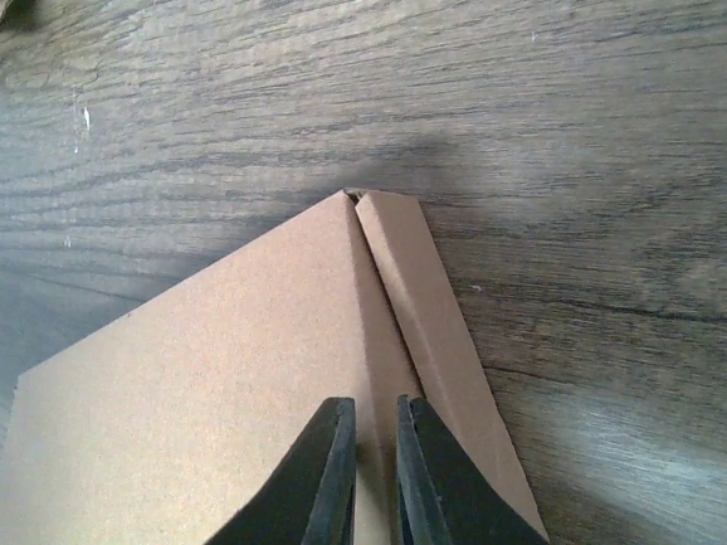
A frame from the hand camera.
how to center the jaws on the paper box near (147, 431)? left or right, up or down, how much left: 0.064 metres; down: 0.034 metres
